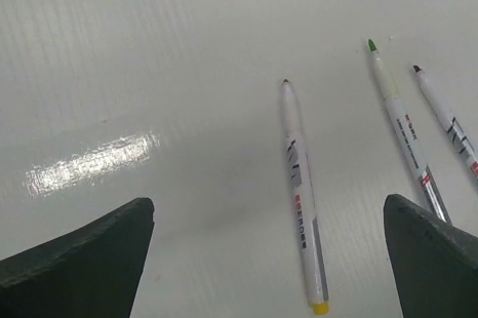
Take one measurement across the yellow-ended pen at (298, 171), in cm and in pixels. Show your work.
True size ≈ 13.1 cm
Endpoints: (284, 79), (320, 314)
Size in pixels = √((320 - 284)² + (314 - 79)²) = 238 px
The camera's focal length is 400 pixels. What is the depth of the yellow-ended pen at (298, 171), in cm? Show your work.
Depth = focal length × true size / size in pixels = 400 × 13.1 / 238 = 22.0 cm
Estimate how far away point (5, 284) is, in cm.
6.9
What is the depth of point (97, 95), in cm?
20.3
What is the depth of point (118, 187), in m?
0.205
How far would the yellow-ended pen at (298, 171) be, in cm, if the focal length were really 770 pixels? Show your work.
Depth = focal length × true size / size in pixels = 770 × 13.1 / 238 = 42.4 cm
